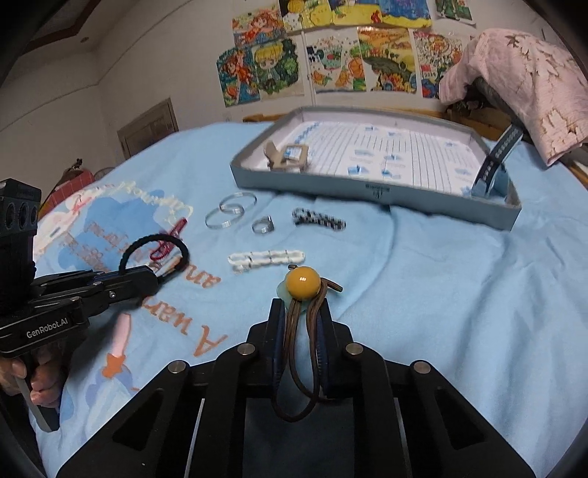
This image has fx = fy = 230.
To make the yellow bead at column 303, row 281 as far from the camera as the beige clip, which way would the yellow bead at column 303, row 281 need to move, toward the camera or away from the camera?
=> away from the camera
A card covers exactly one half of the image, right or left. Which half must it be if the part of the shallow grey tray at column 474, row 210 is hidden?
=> right
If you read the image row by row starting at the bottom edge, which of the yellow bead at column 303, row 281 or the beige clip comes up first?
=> the yellow bead
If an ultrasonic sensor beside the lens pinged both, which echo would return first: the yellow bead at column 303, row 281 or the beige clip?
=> the yellow bead
